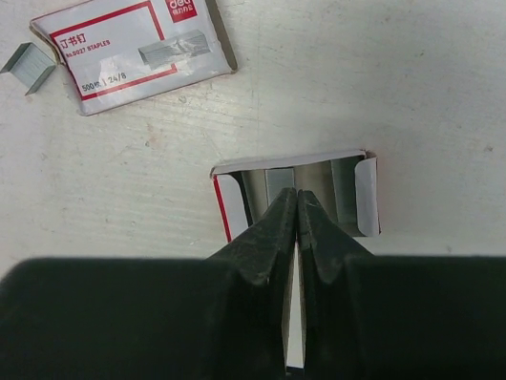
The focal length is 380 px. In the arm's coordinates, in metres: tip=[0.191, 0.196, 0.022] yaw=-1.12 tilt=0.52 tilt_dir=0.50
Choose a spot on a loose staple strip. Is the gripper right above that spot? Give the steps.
Loose staple strip: pixel (27, 65)
Going straight down, the gripper lands at: (297, 181)
Gap right in the image: about -0.112 m
Gap up in the image: about 0.048 m
Image right, in the arm's axes = (cos(yaw), sin(yaw)) = (cos(-1.12), sin(-1.12)) = (0.436, -0.900)
Image up, in the arm's axes = (-sin(yaw), cos(yaw)) = (0.900, 0.436)
Move = gap right * image right + gap up * image up = -0.112 * (0.436, -0.900) + 0.048 * (0.900, 0.436) = (-0.006, 0.122) m
Goal = tip + move = (0.191, 0.196) + (-0.006, 0.122) = (0.185, 0.318) m
Distance to move = sqrt((-0.006)^2 + 0.122^2) = 0.122 m
Lined up (within 0.02 m)? 0.122 >= 0.02, so no
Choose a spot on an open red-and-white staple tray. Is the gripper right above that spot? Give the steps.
Open red-and-white staple tray: pixel (319, 184)
Going straight down, the gripper lands at: (297, 181)
Gap right in the image: about 0.009 m
Gap up in the image: about -0.003 m
Image right, in the arm's axes = (cos(yaw), sin(yaw)) = (cos(-1.12), sin(-1.12)) = (0.436, -0.900)
Image up, in the arm's axes = (-sin(yaw), cos(yaw)) = (0.900, 0.436)
Move = gap right * image right + gap up * image up = 0.009 * (0.436, -0.900) + (-0.003) * (0.900, 0.436) = (0.001, -0.009) m
Goal = tip + move = (0.191, 0.196) + (0.001, -0.009) = (0.192, 0.187) m
Distance to move = sqrt(0.001^2 + (-0.009)^2) = 0.009 m
Lined up (within 0.02 m)? 0.009 < 0.02, so yes
